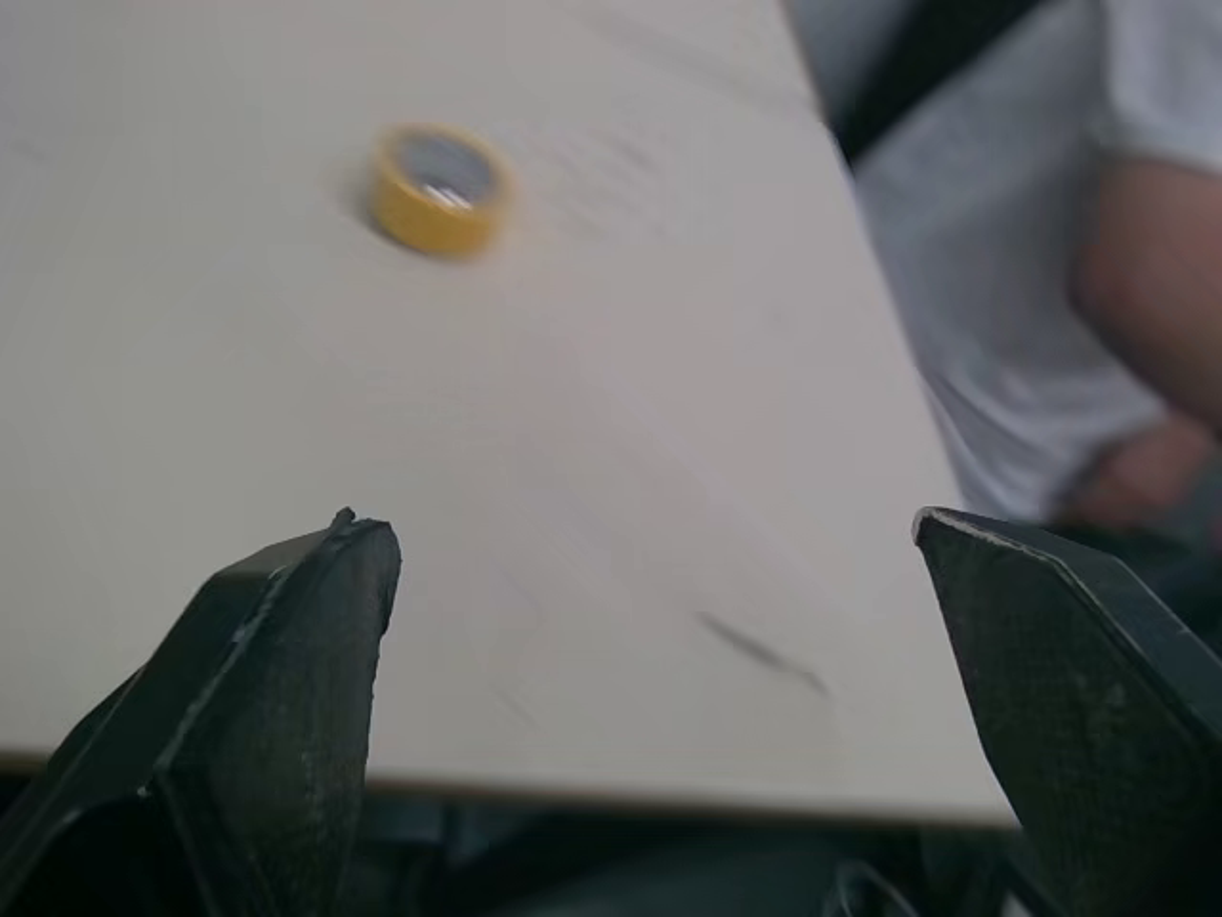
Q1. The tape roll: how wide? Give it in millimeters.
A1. 43 mm.

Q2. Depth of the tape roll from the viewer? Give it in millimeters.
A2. 242 mm.

